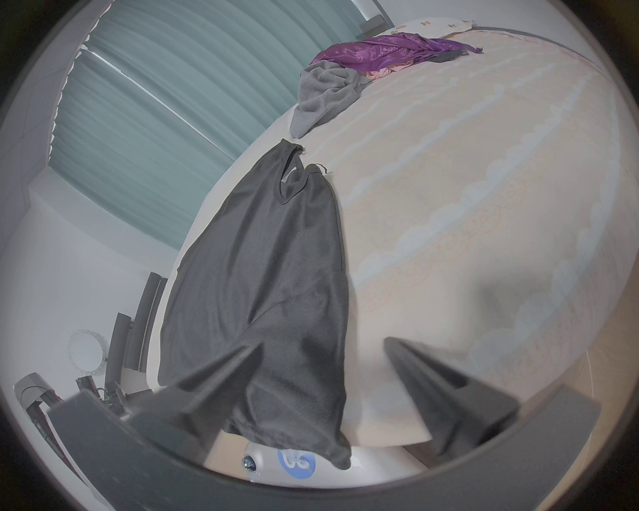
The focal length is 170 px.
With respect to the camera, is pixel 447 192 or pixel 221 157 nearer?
pixel 447 192

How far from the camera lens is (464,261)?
79 mm

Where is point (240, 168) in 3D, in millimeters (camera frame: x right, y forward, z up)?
(-375, 720, 411)

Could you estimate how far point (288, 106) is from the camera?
1.12 metres

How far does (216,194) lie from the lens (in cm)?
84.7

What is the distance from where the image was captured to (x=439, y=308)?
0.08 meters

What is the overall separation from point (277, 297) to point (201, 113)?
177.5cm

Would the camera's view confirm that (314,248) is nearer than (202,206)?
Yes

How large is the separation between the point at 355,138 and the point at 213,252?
34.1 cm

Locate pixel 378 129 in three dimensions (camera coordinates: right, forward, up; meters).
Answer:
(0.077, 0.188, 0.164)

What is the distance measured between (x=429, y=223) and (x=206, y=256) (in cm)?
43.0

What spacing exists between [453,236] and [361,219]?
7.1 centimetres

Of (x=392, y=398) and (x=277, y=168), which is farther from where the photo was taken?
(x=277, y=168)

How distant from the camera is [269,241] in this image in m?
0.20

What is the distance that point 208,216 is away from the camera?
64.0cm

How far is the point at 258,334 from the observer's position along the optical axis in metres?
0.13

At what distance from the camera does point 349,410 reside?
77 mm

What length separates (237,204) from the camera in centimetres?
37.2

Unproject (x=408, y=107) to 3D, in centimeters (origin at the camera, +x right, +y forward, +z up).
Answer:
(12.2, 17.3, 20.2)

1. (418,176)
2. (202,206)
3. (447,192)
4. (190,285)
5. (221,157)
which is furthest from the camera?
(221,157)

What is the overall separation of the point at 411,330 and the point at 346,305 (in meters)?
0.04

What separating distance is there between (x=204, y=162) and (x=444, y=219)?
1.92m

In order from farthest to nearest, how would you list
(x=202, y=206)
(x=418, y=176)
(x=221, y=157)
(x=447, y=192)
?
(x=221, y=157)
(x=202, y=206)
(x=418, y=176)
(x=447, y=192)
